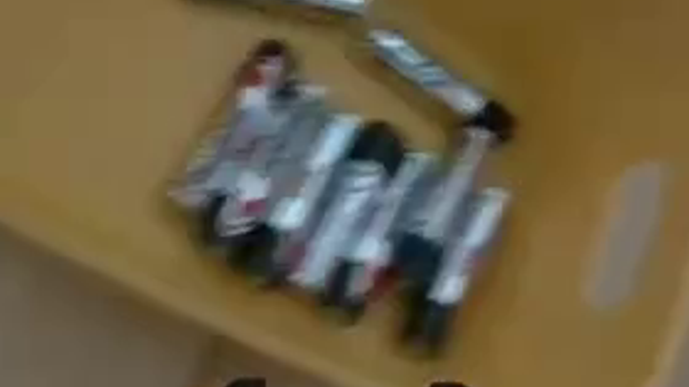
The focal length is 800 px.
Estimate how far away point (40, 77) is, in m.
0.166
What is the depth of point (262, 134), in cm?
17.8
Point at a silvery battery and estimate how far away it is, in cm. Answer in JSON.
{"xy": [252, 122], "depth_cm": 17.8}
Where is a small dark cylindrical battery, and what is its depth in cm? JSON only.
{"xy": [431, 306], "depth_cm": 18.2}
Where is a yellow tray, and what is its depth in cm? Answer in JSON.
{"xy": [28, 65], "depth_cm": 16.6}
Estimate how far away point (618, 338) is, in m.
0.154
